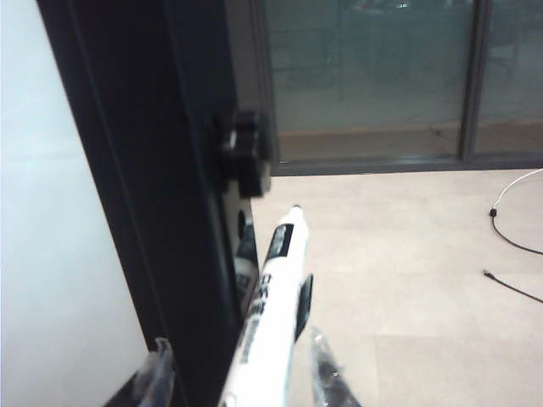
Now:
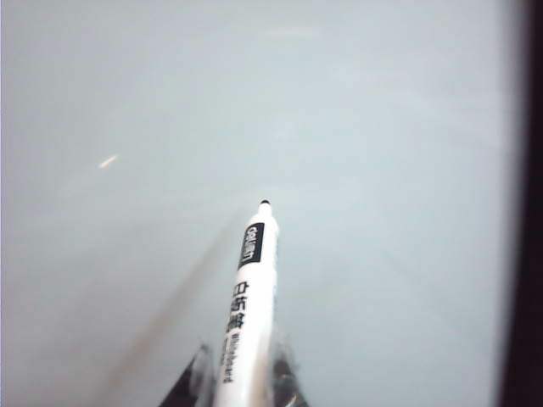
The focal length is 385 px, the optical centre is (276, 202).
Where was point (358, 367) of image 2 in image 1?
out of view
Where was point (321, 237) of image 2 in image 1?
out of view
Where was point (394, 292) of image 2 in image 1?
out of view
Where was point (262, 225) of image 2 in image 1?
moved
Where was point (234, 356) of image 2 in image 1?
on the gripper
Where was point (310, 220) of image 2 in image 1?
out of view
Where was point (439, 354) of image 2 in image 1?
out of view
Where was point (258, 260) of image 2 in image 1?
moved
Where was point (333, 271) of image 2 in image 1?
out of view
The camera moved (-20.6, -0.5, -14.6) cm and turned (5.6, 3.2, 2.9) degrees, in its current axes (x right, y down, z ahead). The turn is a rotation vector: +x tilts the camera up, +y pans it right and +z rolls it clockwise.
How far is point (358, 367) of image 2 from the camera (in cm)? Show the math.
Same point in image 1: out of view, so can't triangulate
Estimated depth ≈ 30.1 cm
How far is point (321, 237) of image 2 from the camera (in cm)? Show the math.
Same point in image 1: out of view, so can't triangulate
Estimated depth ≈ 27.7 cm
